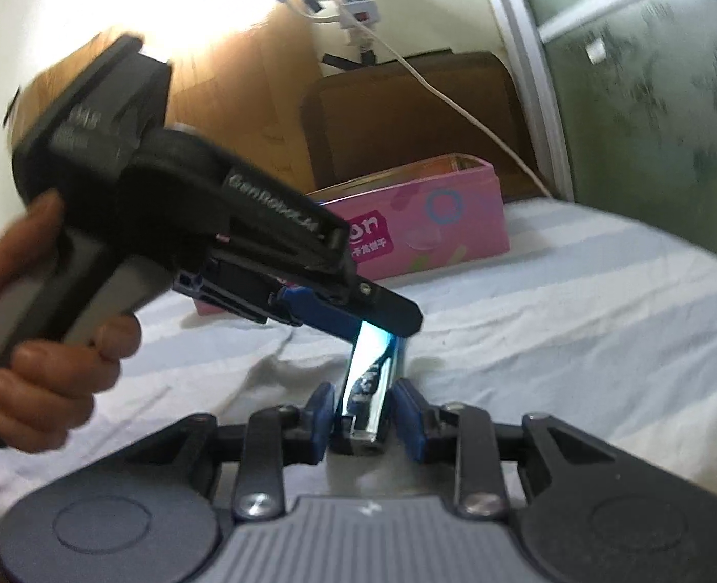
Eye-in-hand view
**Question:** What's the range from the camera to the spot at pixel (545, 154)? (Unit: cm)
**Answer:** 53.9 cm

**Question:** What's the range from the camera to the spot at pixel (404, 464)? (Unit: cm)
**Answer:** 11.9 cm

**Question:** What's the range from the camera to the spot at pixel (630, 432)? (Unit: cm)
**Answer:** 10.0 cm

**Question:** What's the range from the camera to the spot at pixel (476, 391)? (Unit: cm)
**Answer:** 14.4 cm

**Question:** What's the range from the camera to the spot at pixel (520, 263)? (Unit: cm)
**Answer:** 25.0 cm

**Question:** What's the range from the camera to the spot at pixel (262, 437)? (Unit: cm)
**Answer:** 7.8 cm

